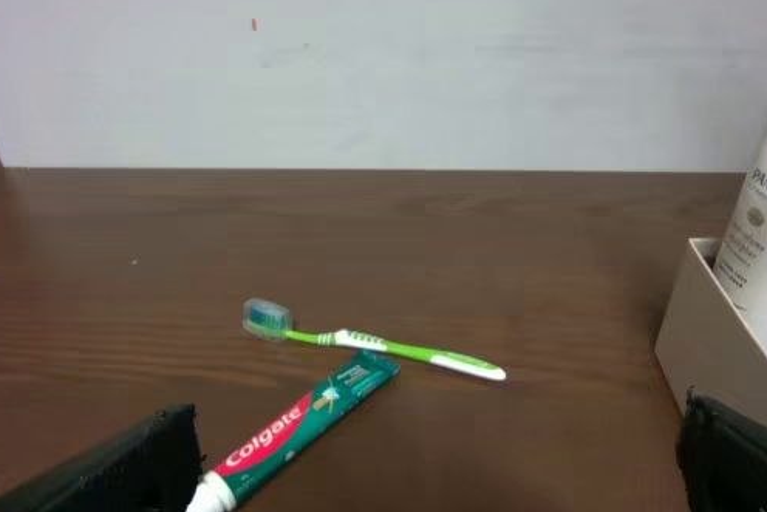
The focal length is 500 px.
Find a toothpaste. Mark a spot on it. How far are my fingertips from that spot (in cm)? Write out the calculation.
Where the fingertips would meet: pixel (424, 426), depth ≈ 9.5 cm
Toothpaste: pixel (245, 471), depth ≈ 25.3 cm
Ahead = object depth - fingertip depth = 25.3 - 9.5 = 15.8 cm
Right of the fingertips ≈ -9.3 cm
Down from the fingertips ≈ 7.9 cm
Distance = sqrt(ahead^2 + right^2 + down^2) = sqrt(15.8^2 + (-9.3)^2 + 7.9^2) = 20.0 cm
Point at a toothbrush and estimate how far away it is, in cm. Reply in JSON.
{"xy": [265, 316], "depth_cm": 35.7}
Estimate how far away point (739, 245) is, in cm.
25.6
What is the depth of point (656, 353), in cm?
34.5
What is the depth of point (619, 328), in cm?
37.2
